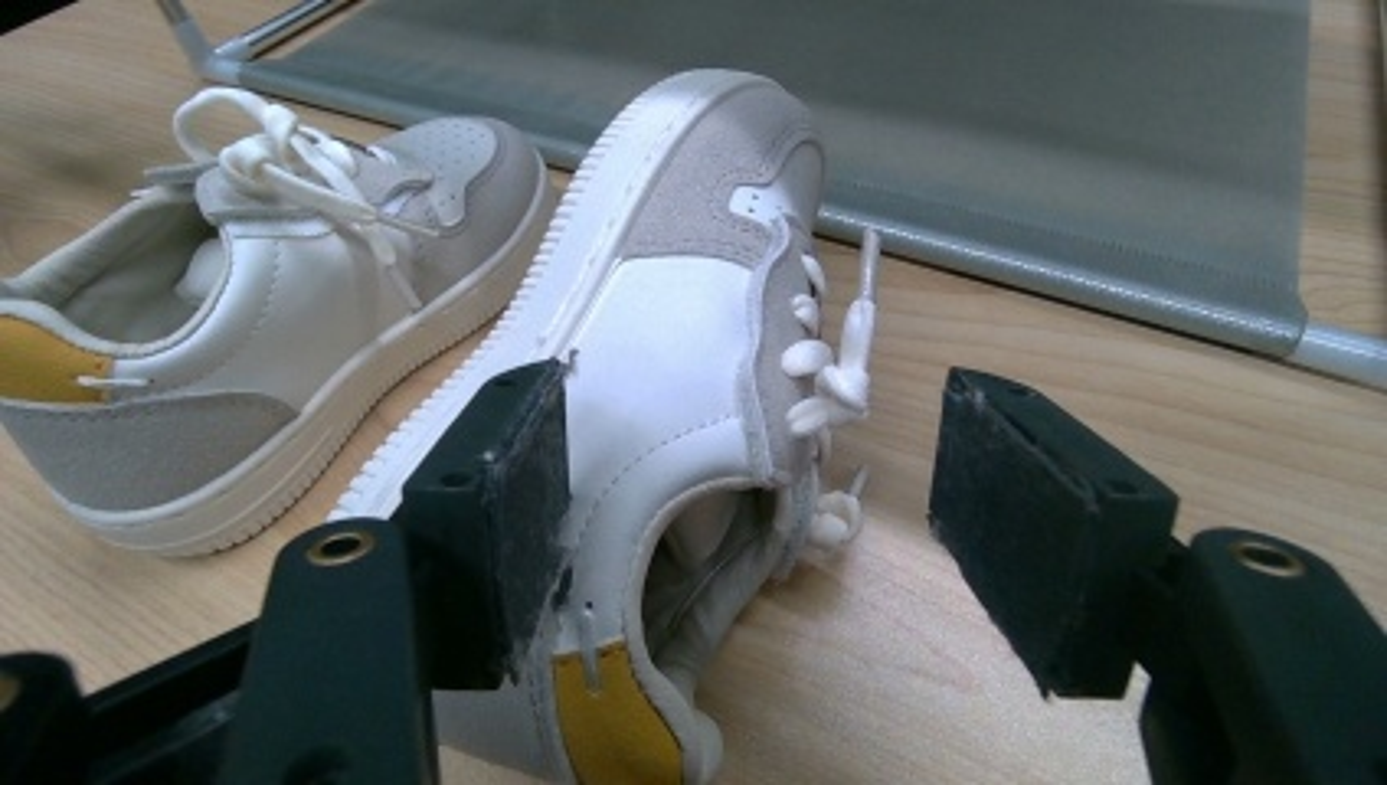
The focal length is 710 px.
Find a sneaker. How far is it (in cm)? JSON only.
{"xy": [309, 256], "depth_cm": 16.0}
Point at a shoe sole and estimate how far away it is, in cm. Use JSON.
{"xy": [623, 165], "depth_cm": 14.2}
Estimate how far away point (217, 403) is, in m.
0.153
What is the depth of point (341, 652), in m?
0.053
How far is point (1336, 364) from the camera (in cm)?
18.0
